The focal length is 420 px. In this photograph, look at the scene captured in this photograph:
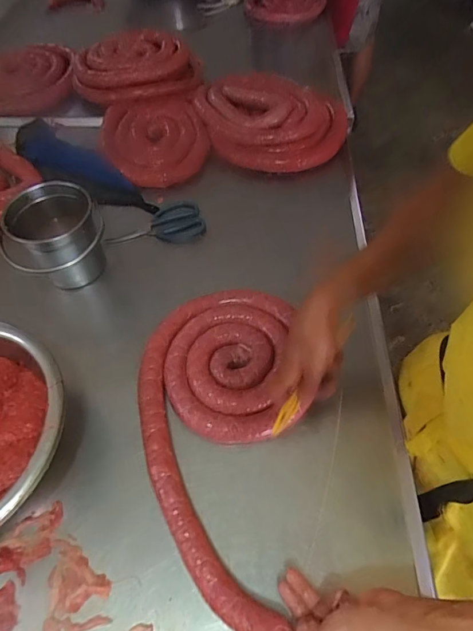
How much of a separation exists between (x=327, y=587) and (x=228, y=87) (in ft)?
3.245

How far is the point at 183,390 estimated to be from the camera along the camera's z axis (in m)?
0.587

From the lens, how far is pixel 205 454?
559mm

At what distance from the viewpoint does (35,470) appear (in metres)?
0.458

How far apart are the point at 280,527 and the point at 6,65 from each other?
123.0 centimetres

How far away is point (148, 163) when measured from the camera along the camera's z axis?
34.90 inches

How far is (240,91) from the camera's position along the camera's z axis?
94.5 cm

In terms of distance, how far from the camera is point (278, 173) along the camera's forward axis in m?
0.898

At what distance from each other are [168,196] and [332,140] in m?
0.397

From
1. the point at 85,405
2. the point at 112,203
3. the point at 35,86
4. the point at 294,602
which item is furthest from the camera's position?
the point at 35,86

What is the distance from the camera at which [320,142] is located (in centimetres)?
93.3

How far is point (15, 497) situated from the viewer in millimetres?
440

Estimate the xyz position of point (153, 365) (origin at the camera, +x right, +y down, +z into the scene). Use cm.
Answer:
(-12.0, 7.2, 60.2)

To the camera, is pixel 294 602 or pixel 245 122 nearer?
pixel 294 602

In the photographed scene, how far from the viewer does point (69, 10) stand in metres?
1.454

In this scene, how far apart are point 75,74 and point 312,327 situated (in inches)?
37.06

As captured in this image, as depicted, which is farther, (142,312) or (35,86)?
(35,86)

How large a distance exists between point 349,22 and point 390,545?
2.053 meters

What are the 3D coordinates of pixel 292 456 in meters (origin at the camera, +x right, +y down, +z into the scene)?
(0.077, 0.193, 0.571)

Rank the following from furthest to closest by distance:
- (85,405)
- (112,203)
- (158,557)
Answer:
(112,203)
(85,405)
(158,557)

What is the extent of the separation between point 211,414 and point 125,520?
166 millimetres

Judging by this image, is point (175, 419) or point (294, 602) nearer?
point (294, 602)

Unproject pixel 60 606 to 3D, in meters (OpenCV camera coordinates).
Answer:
(-0.196, 0.325, 0.465)
